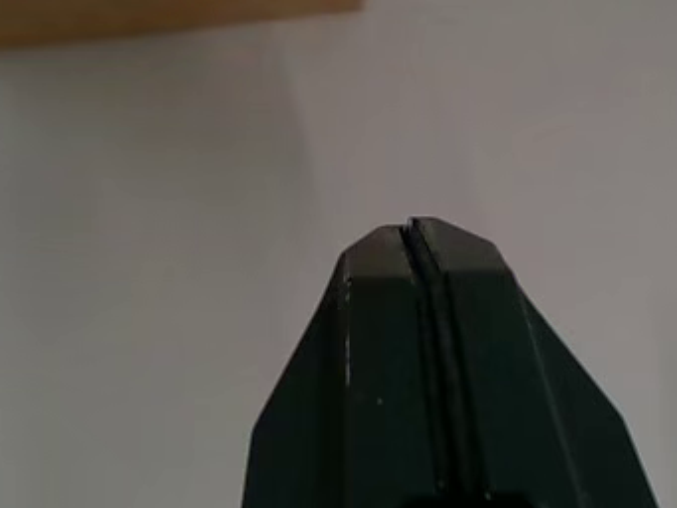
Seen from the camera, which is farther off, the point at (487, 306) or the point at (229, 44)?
the point at (229, 44)
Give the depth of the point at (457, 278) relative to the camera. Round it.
3 inches
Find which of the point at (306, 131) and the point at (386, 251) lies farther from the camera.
the point at (306, 131)
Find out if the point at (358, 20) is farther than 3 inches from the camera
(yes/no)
yes
